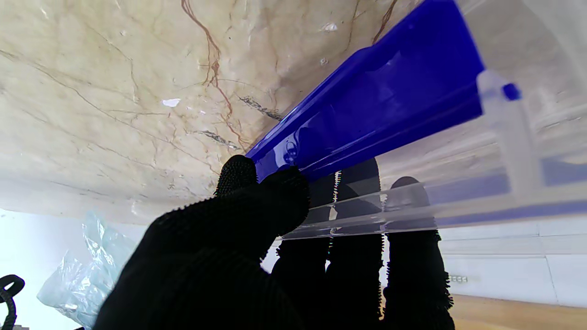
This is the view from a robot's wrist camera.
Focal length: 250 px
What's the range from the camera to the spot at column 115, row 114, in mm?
about 155 millimetres

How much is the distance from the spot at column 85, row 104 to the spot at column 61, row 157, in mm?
about 132 millimetres

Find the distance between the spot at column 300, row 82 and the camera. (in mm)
about 117 millimetres

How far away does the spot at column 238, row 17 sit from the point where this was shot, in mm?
about 87 millimetres

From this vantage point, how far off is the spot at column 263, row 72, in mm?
about 113 millimetres

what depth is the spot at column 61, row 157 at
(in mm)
about 233 millimetres

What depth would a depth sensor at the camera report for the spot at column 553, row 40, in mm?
about 88 millimetres

